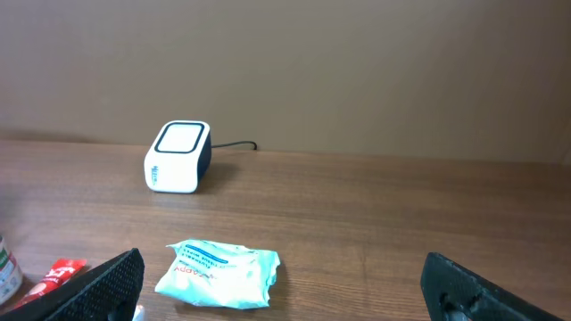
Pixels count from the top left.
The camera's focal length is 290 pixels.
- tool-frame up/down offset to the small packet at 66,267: 16.9 centimetres down.
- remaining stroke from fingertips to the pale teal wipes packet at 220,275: 14.1 centimetres.
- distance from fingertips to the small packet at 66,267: 33.6 centimetres.
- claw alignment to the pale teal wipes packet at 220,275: 6.3 centimetres left, 15.3 centimetres down.
